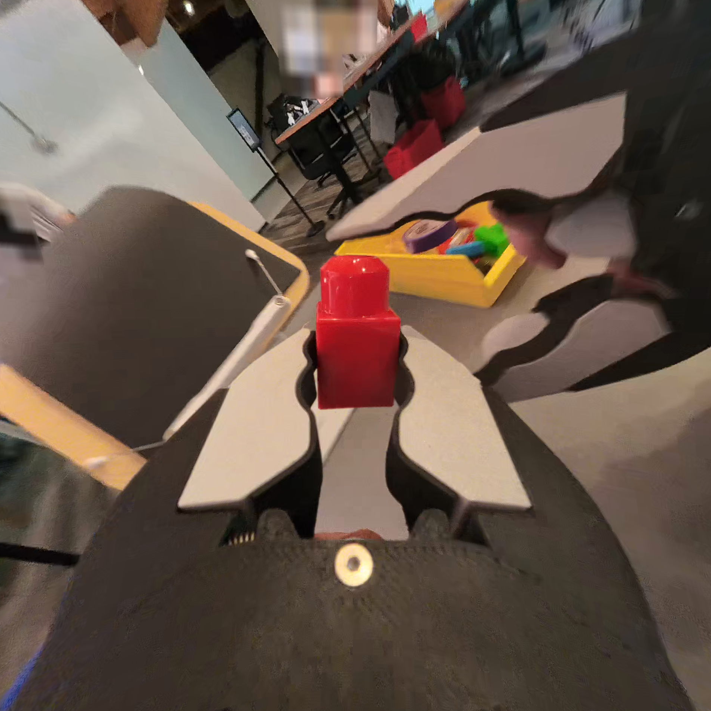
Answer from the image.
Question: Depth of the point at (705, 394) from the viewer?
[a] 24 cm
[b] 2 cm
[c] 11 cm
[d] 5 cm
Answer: [a]

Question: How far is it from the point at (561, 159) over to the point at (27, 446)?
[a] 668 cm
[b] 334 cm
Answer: [a]

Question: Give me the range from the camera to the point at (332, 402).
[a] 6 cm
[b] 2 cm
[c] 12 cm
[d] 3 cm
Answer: [c]

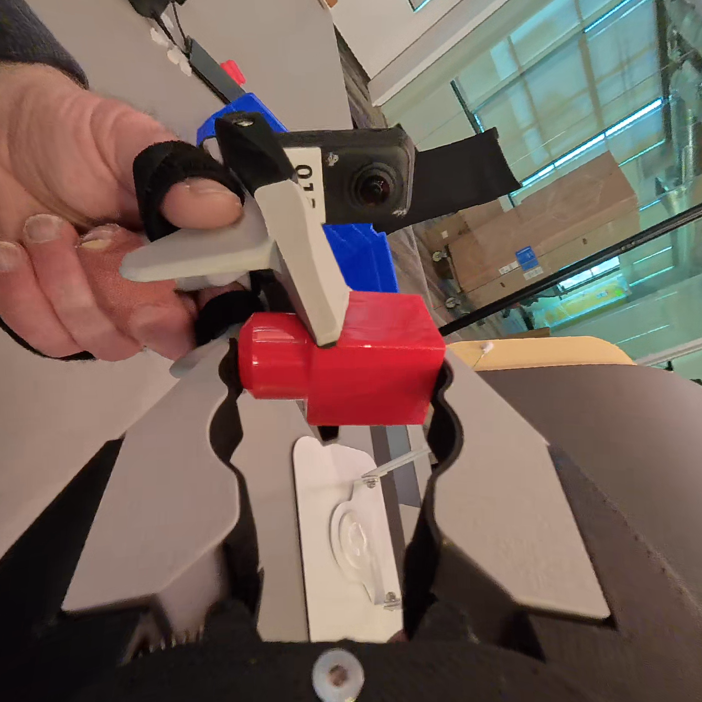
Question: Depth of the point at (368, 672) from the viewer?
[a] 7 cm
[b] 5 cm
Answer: [b]

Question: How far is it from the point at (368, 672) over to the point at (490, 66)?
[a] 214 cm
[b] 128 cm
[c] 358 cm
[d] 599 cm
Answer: [d]

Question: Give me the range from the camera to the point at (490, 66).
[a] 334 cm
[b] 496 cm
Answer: [b]

